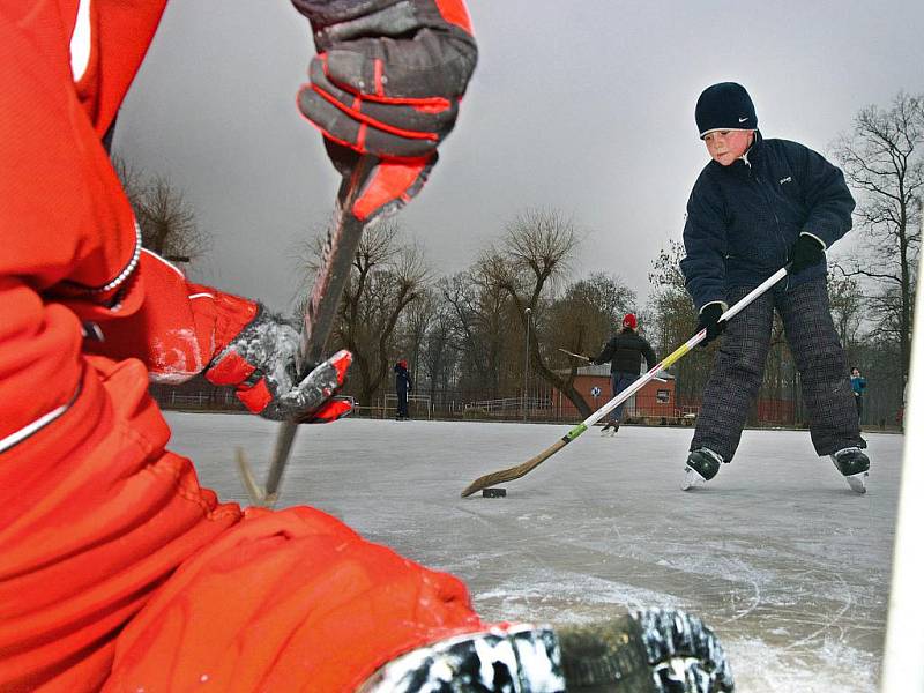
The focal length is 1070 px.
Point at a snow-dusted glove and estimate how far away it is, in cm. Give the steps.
Location: (278, 374)
Opposite edges: (225, 347), (350, 408)
Apparent size = sqrt((350 - 225)^2 + (408 - 347)^2) = 139 px
Real size ≈ 17.4 cm
Depth = focal length * real size / apparent size = 1070 * 17.4 / 139 = 133.9 cm
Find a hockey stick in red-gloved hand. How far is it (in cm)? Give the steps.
Location: (317, 318)
Opposite edges: (261, 505), (369, 158)
Apparent size = sqrt((369 - 261)^2 + (505 - 158)^2) = 363 px
Real size ≈ 46.8 cm
Depth = focal length * real size / apparent size = 1070 * 46.8 / 363 = 138.0 cm
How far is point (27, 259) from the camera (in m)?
0.787
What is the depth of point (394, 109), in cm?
106.9
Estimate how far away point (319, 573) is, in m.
0.868
